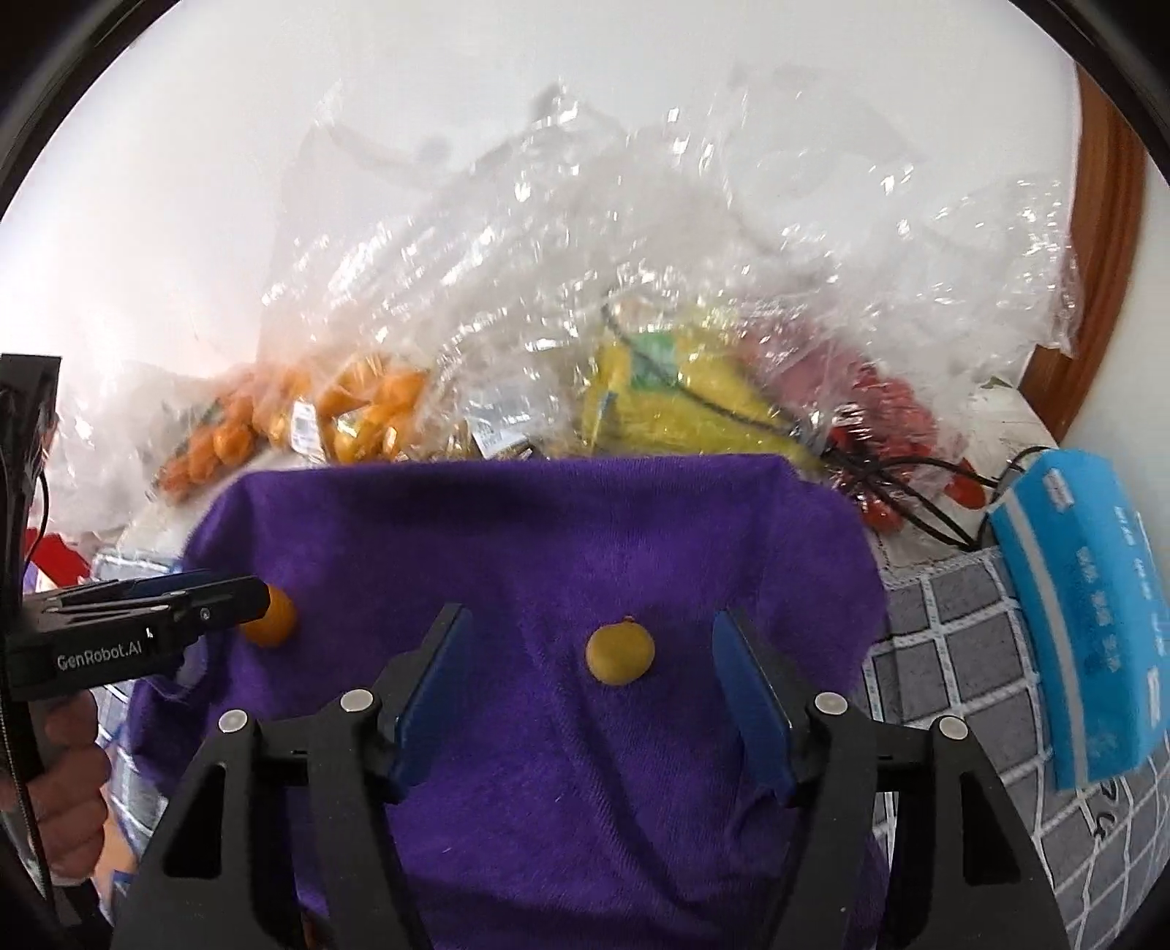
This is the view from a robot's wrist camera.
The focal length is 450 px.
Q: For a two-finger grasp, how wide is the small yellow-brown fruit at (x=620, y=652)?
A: The small yellow-brown fruit at (x=620, y=652): about 2.7 centimetres.
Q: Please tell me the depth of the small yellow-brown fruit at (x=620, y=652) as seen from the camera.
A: About 15.7 centimetres from the camera.
